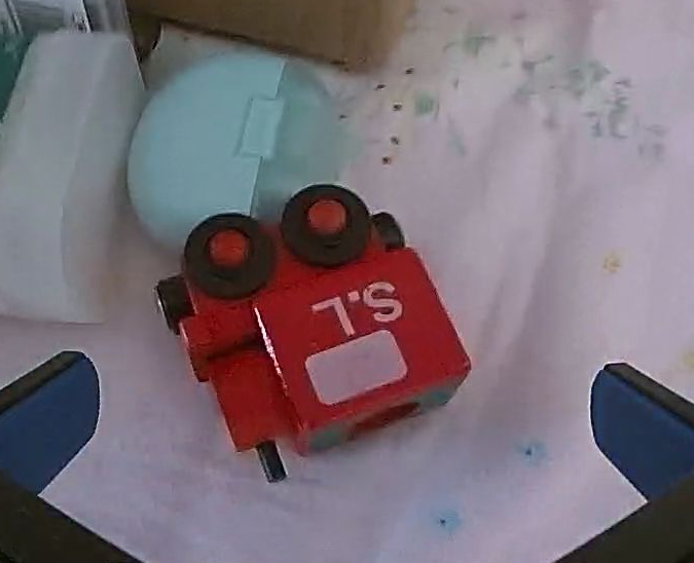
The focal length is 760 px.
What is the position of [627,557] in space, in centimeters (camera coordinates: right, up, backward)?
(2.5, -2.6, -6.4)

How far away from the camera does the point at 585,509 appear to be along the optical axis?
0.160 m

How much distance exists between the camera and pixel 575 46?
22.2 centimetres

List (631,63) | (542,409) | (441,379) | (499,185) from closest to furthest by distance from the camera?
1. (441,379)
2. (542,409)
3. (499,185)
4. (631,63)

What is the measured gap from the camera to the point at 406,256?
156 mm

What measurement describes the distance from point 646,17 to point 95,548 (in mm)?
235

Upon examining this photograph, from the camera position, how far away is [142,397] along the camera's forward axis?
16.8 cm

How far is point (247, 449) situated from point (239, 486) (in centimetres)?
1.6

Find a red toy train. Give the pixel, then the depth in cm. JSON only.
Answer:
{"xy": [323, 326], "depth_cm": 14.9}

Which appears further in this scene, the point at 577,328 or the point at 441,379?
the point at 577,328

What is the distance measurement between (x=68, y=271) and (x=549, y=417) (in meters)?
0.110

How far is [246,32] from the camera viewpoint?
20.6cm

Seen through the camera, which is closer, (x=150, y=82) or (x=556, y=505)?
(x=556, y=505)

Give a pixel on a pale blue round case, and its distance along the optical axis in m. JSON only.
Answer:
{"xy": [235, 146], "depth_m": 0.172}

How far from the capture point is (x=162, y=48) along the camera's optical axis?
0.213m

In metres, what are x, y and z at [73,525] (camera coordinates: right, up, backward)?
(-0.026, -0.024, -0.068)

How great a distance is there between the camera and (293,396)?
14.3cm

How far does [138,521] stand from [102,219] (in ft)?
0.217

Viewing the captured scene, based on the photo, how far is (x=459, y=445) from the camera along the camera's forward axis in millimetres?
167
